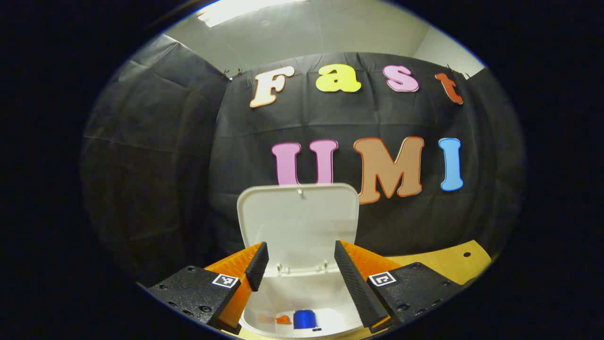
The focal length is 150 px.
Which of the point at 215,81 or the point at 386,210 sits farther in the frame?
the point at 215,81

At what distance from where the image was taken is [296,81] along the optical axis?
2.171 ft

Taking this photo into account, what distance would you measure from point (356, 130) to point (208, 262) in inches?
44.23

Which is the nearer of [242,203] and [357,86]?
[242,203]

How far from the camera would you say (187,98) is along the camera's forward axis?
0.490 metres

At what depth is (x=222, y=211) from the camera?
0.720 metres

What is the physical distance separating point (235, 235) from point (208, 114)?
805 millimetres

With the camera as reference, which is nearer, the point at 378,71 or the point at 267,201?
the point at 267,201

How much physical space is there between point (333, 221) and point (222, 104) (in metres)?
0.986

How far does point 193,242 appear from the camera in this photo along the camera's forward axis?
1.767ft

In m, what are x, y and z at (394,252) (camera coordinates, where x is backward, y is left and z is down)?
(-0.512, -0.440, 0.442)

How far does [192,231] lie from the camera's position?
554 mm

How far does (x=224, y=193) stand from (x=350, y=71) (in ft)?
3.289

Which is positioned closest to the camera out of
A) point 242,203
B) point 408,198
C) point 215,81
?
point 242,203

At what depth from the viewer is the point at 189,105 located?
0.519 meters

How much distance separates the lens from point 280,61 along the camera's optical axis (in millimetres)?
715

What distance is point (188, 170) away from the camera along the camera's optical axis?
56.8 cm

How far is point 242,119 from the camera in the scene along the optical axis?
0.727 meters

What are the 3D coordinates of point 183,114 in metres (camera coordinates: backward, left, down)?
(-0.496, 0.568, -0.310)

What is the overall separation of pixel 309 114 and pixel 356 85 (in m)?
0.294

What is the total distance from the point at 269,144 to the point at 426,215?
82.9cm

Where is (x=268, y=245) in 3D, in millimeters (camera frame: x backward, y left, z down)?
(-195, 51, 126)

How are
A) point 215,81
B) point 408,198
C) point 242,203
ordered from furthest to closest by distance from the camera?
point 215,81 → point 408,198 → point 242,203
